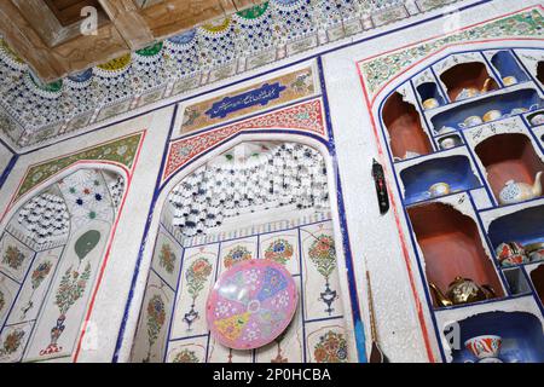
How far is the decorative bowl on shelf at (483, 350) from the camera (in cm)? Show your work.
Edge pixels: (464, 345), (501, 345)
Actual size ≈ 15.8 cm
Size in pixels = 501 − 464 = 37 px
Focal length ≈ 460 px
Distance = focal length × actual size / size in pixels = 460 × 15.8 / 37 = 196.4 cm
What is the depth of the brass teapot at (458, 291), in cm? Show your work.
Edge pixels: (433, 297), (492, 287)
Actual size ≈ 28.1 cm
Size in pixels = √((492 − 433)² + (297 − 287)²) = 60 px
Distance = focal length × actual size / size in pixels = 460 × 28.1 / 60 = 215.4 cm
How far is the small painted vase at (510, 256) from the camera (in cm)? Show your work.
Edge pixels: (495, 256), (527, 256)
Actual size ≈ 14.9 cm
Size in pixels = 527 − 495 = 32 px
Distance = focal length × actual size / size in pixels = 460 × 14.9 / 32 = 214.2 cm
